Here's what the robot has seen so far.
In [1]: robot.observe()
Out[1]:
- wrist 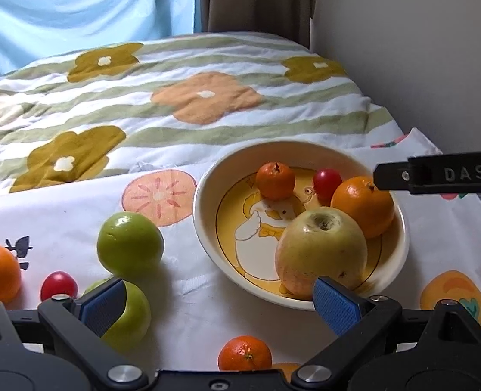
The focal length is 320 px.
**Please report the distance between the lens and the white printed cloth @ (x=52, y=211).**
The white printed cloth @ (x=52, y=211) sits about 30.7 centimeters away.

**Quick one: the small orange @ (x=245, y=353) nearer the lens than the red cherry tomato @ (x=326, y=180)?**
yep

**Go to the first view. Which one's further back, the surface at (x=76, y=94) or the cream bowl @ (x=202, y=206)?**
Looks like the surface at (x=76, y=94).

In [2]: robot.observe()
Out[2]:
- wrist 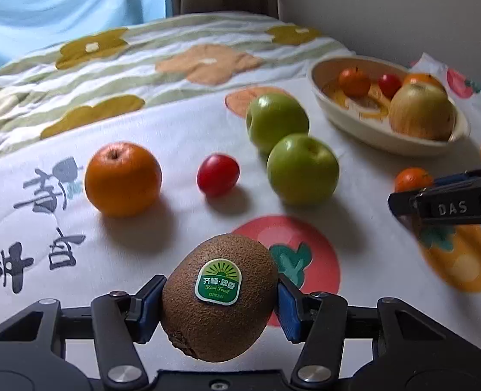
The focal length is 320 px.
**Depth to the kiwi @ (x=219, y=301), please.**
It's 11.7 centimeters away.

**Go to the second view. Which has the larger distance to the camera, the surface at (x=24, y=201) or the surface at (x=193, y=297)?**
The surface at (x=24, y=201) is the farther one.

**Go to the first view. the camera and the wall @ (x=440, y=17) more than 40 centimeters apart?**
yep

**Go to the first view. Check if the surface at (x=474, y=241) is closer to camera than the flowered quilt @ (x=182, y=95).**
yep

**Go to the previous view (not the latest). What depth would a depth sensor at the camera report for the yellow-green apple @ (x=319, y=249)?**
It's 21.5 centimeters away.

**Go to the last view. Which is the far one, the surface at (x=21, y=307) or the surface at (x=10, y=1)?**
My answer is the surface at (x=10, y=1).

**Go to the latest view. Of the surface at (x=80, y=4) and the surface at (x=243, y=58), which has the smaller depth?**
The surface at (x=243, y=58) is the nearer one.

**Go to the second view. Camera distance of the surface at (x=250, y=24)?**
111.7 centimeters or so.

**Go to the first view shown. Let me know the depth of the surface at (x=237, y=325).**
I'd say 23.6 centimeters.

